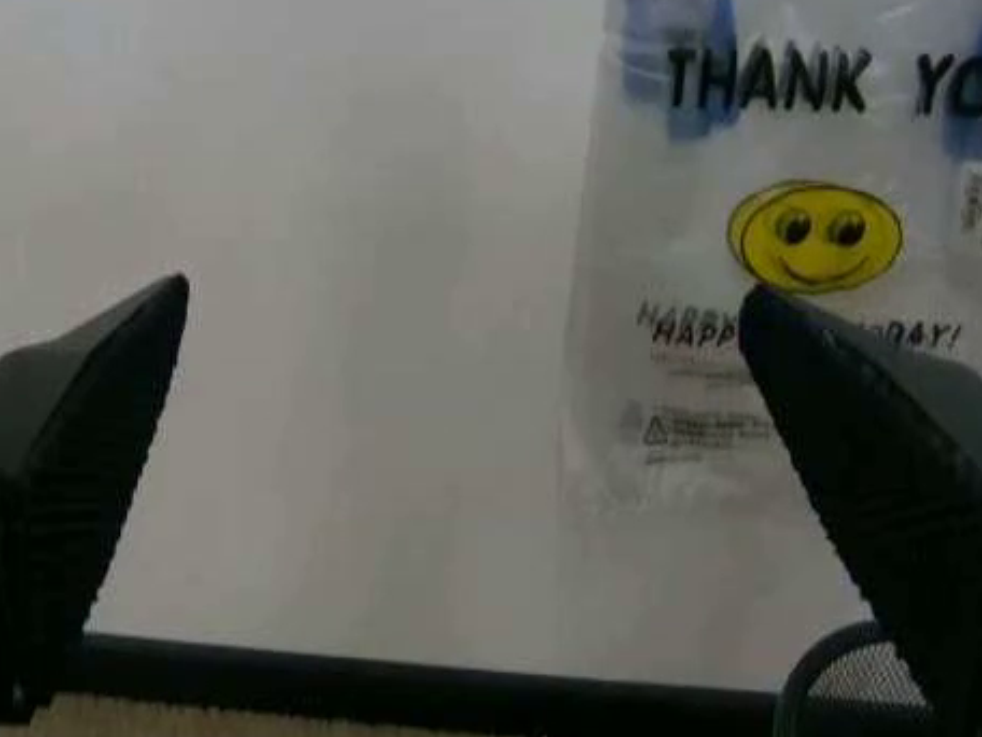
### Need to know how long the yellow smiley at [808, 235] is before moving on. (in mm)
119 mm

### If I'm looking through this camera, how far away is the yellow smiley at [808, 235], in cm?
48.3 cm

